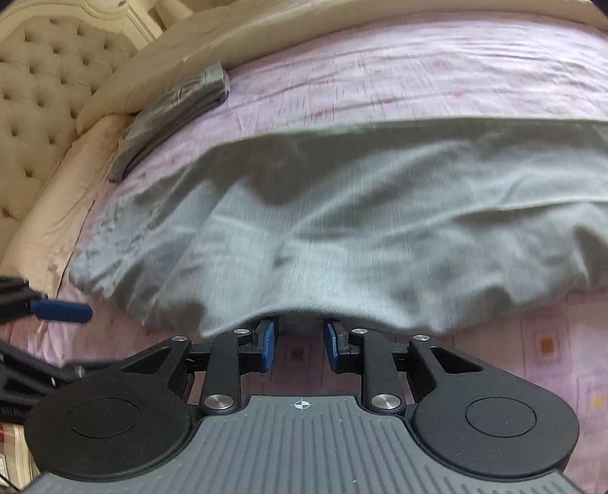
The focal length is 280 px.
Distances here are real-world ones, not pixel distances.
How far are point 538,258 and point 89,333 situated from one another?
461 millimetres

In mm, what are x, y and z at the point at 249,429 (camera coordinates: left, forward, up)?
(10, 49, -35)

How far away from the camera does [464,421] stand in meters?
0.05

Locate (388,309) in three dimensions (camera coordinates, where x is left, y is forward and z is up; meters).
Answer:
(-0.043, 0.135, -0.027)

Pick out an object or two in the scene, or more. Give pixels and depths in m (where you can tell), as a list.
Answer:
- tufted headboard (38,95)
- pants (342,228): 0.193 m

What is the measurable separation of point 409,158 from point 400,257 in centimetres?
9.4

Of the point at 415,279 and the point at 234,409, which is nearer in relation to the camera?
the point at 234,409

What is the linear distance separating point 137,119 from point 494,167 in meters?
0.76

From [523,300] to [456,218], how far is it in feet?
0.23

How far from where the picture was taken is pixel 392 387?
2.45 inches

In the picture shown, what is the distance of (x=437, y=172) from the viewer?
189 millimetres

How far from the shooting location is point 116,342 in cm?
24.8

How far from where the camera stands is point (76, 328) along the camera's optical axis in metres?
0.31

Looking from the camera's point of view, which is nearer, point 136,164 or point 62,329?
point 62,329

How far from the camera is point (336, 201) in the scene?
0.20 m

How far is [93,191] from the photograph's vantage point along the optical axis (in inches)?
22.17

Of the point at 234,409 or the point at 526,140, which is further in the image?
the point at 526,140

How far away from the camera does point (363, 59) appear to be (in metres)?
0.35
